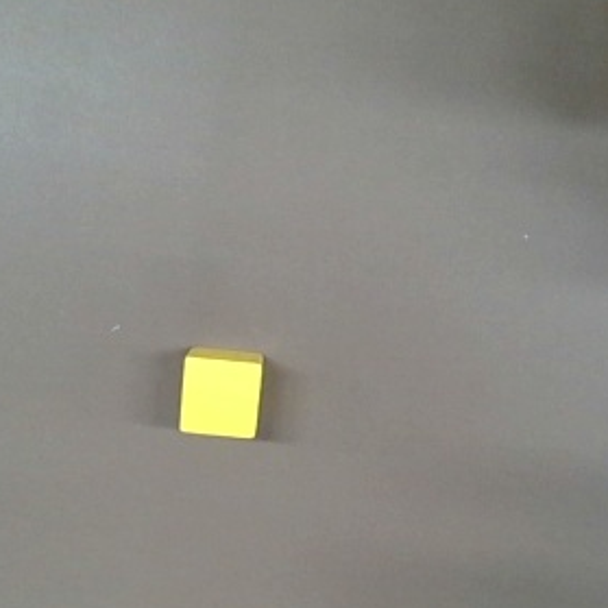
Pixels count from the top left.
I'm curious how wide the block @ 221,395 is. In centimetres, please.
5 centimetres.
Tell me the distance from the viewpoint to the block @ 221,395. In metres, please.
0.54 metres.
